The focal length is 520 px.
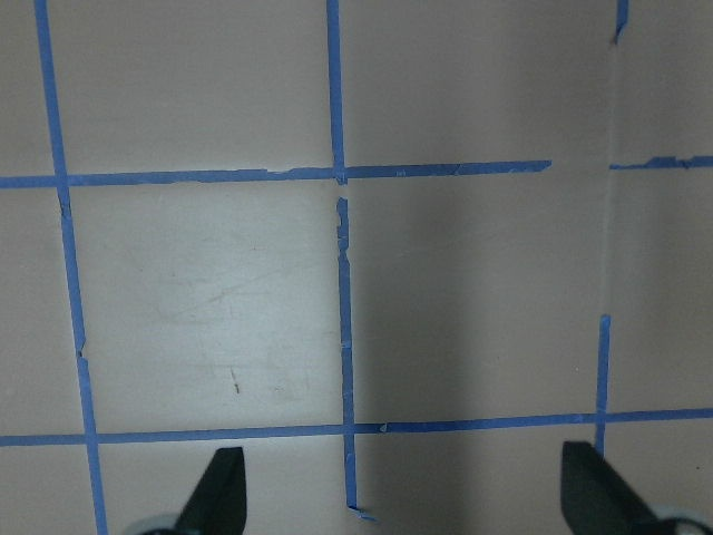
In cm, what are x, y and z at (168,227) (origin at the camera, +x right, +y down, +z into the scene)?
(-16.9, -3.7, 45.7)

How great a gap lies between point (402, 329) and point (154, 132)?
27.9 centimetres

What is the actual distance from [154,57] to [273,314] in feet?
0.794

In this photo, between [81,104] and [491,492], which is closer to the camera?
[81,104]

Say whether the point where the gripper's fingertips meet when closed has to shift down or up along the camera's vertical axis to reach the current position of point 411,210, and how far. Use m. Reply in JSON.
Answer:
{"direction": "up", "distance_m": 0.110}

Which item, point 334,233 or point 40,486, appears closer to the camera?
point 334,233

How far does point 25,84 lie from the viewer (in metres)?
0.434

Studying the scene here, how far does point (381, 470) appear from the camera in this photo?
0.501 m

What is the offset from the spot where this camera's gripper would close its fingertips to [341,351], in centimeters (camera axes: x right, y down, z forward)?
(-2.9, 1.9, 32.0)

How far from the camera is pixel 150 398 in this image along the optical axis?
0.483 metres

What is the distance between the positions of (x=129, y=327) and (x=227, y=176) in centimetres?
16.5

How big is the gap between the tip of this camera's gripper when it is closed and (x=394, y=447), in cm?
35.6

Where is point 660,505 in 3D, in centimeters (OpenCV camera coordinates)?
(30.1, 23.7, 51.6)

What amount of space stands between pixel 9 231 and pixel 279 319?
0.249 m

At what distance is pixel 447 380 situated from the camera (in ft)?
1.601

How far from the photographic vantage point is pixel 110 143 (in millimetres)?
444

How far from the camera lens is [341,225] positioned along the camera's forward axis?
1.512 ft

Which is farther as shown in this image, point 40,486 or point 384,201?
point 40,486

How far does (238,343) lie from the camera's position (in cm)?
47.7

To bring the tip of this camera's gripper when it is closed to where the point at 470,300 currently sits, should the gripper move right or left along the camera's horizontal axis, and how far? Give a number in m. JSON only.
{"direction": "right", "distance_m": 0.090}

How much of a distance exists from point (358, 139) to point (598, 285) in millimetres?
258

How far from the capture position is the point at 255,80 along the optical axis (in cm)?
43.9

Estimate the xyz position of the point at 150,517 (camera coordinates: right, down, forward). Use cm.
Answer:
(-20.4, 24.2, 50.3)

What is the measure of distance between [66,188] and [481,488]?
0.475 m

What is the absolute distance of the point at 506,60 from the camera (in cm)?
44.2
